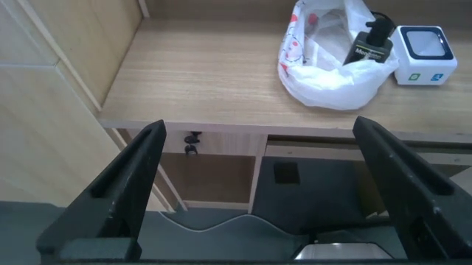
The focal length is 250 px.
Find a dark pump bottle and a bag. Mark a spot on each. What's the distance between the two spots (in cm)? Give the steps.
Dark pump bottle: at (372, 45), depth: about 42.1 cm
Bag: at (330, 85), depth: about 41.8 cm
Offset across the image: about 10.3 cm
Depth offset = 42.1 - 41.8 = 0.3 cm
Straight-line distance = sqrt(offset across the image^2 + depth offset^2) = sqrt(10.3^2 + 0.3^2) = 10.3 cm
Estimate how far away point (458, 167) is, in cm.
61.6
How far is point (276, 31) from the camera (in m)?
0.60
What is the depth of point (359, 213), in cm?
108.2
